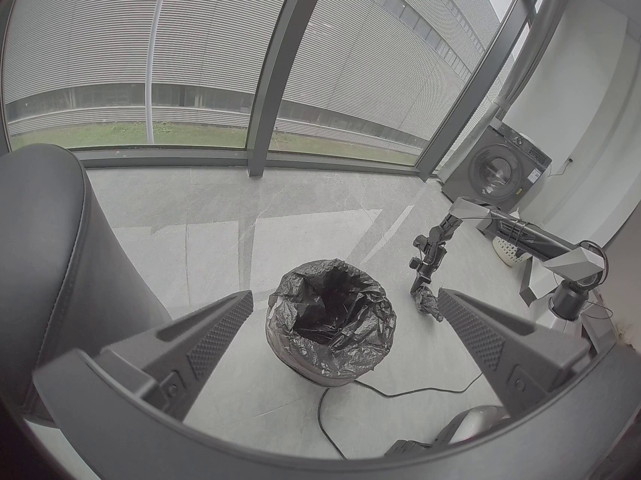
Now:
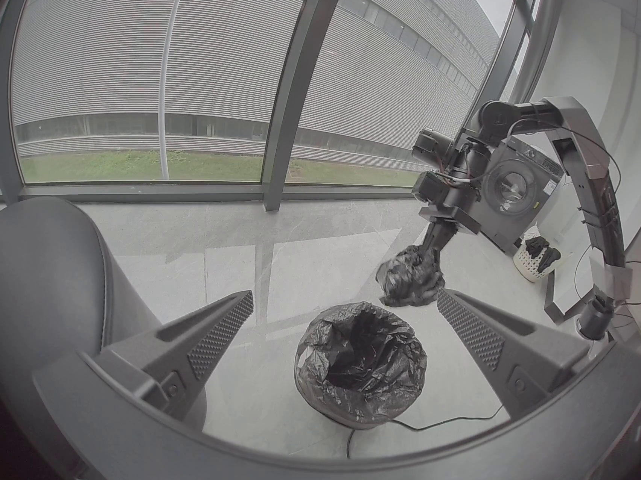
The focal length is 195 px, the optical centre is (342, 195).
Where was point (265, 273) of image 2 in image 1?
[245, 235]
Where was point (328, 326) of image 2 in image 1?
[300, 278]
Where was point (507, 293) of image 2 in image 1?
[484, 273]
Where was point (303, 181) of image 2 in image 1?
[287, 149]
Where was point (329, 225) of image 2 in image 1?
[311, 193]
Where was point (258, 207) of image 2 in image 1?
[242, 172]
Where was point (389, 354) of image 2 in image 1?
[359, 312]
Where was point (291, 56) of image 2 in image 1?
[281, 22]
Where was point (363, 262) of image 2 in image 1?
[342, 230]
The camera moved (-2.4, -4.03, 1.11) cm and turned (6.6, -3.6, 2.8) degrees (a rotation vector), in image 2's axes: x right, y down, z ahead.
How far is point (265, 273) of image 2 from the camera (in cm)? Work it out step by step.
Same point in image 1: (245, 235)
Lens distortion: too large to triangulate
Depth ~ 61.0 cm
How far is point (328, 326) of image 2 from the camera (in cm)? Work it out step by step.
Same point in image 1: (300, 278)
Lens distortion: too large to triangulate
Depth ~ 31.5 cm
